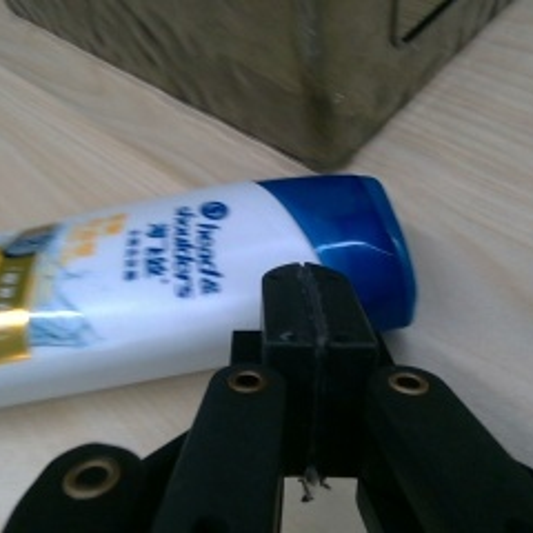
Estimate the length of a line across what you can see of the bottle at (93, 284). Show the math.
Physical size ~ 5.0 cm
Edges: (79, 217), (114, 384)
Size in pixels = sqrt((114 - 79)**2 + (384 - 217)**2) = 171 px
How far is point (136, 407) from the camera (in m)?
0.143
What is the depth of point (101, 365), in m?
0.128
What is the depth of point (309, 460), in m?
0.078
